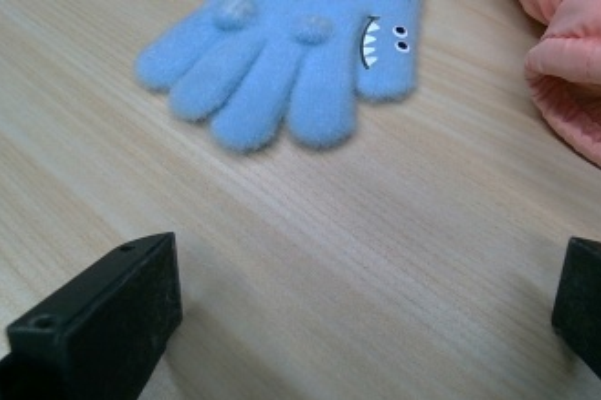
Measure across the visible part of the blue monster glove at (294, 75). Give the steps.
Physical span ~ 9.3 cm
Endpoints: (137, 75), (413, 75)
Span in pixels = 413 - 137 = 276 px
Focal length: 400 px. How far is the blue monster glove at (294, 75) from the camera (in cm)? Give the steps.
Distance from the camera = focal length * physical span / span in pixels = 400 * 9.3 / 276 = 13.5 cm
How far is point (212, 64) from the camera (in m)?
0.14
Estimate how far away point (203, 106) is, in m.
0.13
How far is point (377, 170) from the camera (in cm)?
11.8
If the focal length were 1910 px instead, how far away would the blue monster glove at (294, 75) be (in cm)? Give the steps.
Distance from the camera = focal length * physical span / span in pixels = 1910 * 9.3 / 276 = 64.4 cm
